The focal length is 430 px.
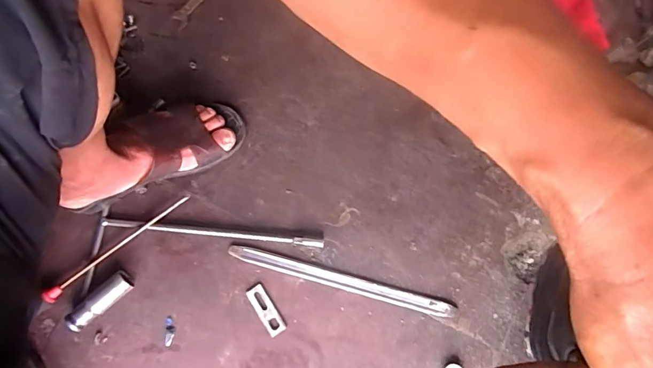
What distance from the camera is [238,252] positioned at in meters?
0.537

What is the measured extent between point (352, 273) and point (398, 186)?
0.129 m

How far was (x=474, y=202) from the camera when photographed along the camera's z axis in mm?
565

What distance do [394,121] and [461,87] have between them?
451 mm

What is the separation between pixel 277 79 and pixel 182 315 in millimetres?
338

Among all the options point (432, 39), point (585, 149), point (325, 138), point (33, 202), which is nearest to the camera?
point (585, 149)

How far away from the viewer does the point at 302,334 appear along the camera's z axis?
20.35 inches

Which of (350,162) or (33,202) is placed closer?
(33,202)

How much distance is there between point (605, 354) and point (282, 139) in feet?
1.599

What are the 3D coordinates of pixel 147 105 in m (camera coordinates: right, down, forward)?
(-0.243, -0.107, 0.580)

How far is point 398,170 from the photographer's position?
57.4 centimetres

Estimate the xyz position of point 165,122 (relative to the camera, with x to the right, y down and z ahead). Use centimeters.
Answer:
(-20.2, -7.7, 53.3)

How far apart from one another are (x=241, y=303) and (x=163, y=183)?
0.187m

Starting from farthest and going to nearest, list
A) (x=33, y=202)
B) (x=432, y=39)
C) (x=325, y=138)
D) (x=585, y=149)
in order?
(x=325, y=138) > (x=33, y=202) > (x=432, y=39) > (x=585, y=149)

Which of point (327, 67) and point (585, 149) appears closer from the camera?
point (585, 149)

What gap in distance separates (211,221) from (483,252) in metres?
0.352

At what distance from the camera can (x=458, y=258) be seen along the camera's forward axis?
546 millimetres

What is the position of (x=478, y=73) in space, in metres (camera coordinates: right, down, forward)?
(0.052, -0.037, 0.144)

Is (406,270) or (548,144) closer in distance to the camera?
(548,144)

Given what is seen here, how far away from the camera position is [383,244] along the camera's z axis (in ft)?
1.797

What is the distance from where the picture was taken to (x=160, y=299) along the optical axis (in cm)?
52.5

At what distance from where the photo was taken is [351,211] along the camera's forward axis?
561 millimetres

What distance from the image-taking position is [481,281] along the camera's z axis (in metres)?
0.538
